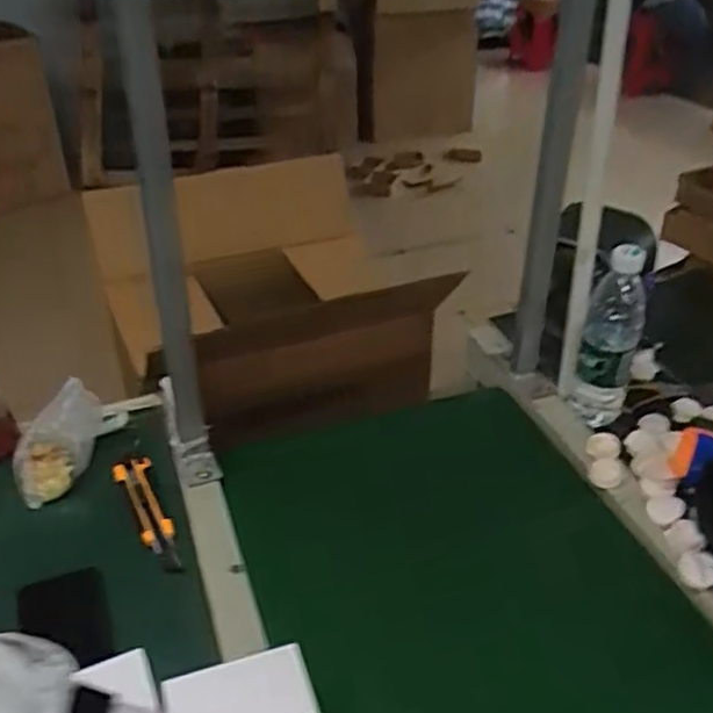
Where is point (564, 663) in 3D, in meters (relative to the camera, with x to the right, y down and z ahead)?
(0.271, 0.400, 1.001)

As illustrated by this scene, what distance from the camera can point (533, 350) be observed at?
1059 mm

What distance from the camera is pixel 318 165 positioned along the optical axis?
169.0 centimetres

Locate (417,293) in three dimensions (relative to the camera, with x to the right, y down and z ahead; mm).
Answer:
(100, -104, 1264)

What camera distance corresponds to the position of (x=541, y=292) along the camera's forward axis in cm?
101.5

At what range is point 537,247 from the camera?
1.003m

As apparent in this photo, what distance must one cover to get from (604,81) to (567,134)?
0.095 m

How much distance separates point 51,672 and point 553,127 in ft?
2.607

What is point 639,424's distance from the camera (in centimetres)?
96.1

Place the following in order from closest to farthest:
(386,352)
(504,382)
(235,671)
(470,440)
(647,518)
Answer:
(235,671), (647,518), (470,440), (504,382), (386,352)

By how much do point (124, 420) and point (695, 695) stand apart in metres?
0.781

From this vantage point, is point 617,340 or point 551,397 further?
point 551,397

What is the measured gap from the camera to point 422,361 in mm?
1403

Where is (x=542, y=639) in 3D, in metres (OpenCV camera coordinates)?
(0.245, 0.371, 1.010)

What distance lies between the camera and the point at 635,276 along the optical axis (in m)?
0.883

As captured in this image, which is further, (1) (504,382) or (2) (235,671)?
(1) (504,382)

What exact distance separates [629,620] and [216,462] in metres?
0.565

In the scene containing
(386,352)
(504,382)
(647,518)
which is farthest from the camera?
(386,352)

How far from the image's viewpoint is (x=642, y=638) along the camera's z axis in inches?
38.53

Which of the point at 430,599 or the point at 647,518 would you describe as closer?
the point at 647,518

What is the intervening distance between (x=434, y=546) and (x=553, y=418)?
0.745ft

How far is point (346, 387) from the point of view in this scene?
1.390m

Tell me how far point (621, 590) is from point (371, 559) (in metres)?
0.328
